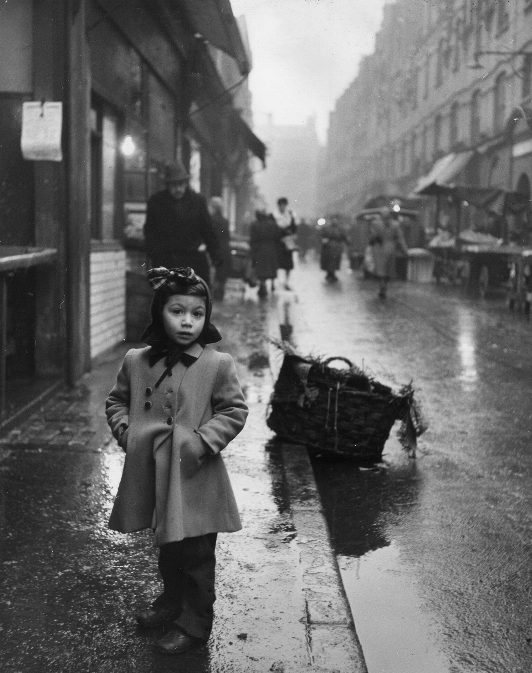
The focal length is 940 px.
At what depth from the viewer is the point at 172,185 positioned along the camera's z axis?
30.8 ft

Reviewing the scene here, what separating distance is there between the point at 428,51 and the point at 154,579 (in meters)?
36.6

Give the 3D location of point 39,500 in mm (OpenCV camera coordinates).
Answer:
(-1125, 816, 4652)

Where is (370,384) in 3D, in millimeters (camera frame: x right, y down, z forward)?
(623, 289, 5586)

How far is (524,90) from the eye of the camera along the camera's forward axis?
27141mm

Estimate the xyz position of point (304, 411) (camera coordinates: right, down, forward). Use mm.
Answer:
(235, 454, 5656)

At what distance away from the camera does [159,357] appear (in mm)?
3148

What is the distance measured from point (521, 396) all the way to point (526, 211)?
49.3ft

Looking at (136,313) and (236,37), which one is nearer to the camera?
(136,313)

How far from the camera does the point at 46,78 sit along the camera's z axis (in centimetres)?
756

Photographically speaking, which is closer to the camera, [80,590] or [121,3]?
[80,590]

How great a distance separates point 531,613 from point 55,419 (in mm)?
3919

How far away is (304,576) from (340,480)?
1.67 m

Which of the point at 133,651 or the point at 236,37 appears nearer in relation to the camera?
the point at 133,651

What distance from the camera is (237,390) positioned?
3.15 m

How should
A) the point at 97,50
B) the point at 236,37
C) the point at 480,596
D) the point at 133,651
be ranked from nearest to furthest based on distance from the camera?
the point at 133,651, the point at 480,596, the point at 97,50, the point at 236,37

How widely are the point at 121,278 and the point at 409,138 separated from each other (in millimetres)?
36374

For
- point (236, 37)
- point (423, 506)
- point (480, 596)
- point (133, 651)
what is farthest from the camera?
point (236, 37)

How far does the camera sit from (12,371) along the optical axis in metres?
7.84

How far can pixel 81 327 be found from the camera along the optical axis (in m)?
8.00

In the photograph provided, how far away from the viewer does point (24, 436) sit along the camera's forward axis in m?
5.98

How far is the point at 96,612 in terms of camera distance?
3346mm

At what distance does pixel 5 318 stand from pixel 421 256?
21219 mm
